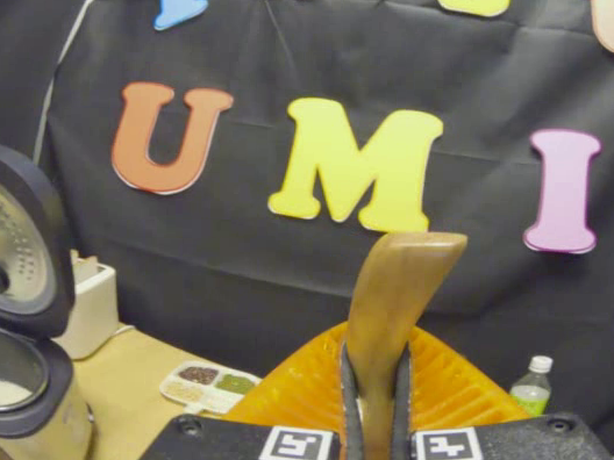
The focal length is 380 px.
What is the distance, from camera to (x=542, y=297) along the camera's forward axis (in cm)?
67.1

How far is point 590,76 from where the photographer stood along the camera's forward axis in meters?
0.63

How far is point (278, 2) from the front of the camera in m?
0.83

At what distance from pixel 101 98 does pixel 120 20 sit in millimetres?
286

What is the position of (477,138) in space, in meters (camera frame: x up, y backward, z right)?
(0.221, -0.726, 0.368)

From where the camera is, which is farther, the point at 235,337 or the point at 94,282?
the point at 235,337

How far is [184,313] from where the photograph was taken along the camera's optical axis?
890 mm

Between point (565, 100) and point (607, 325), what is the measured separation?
2.001ft

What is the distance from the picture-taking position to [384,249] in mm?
113

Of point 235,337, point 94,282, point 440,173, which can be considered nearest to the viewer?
point 94,282

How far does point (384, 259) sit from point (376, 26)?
35.05 inches

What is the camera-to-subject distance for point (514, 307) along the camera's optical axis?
2.268 feet

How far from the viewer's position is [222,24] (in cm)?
86.2

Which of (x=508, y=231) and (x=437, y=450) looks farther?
(x=508, y=231)

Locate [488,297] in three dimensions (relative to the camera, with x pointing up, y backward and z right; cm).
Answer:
(-17.4, -71.0, 37.5)

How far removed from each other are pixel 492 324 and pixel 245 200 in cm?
63.2

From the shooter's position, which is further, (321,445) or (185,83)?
(185,83)

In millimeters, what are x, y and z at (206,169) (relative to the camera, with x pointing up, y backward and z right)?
(160, -874, -248)

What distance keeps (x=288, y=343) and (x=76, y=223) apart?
0.69m

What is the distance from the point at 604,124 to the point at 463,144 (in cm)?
35.7

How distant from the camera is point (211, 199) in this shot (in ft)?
2.86

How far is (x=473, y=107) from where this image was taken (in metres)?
0.73

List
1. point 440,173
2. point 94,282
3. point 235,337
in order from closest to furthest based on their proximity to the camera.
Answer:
point 94,282 → point 440,173 → point 235,337
